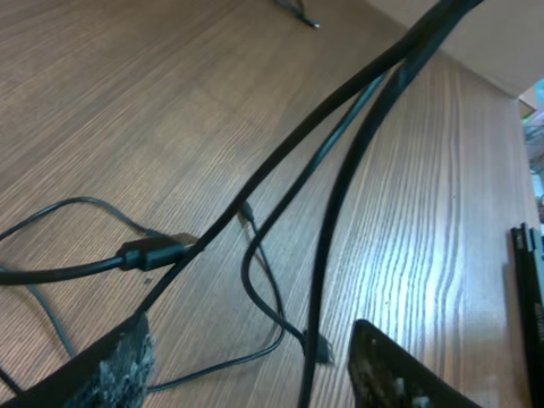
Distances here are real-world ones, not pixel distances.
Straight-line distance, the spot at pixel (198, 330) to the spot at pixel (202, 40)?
36 centimetres.
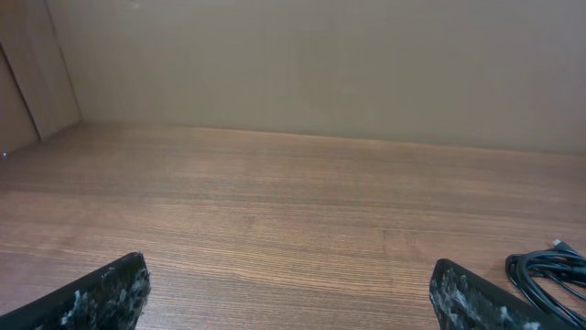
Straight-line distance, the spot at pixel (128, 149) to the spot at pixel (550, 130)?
82 centimetres.
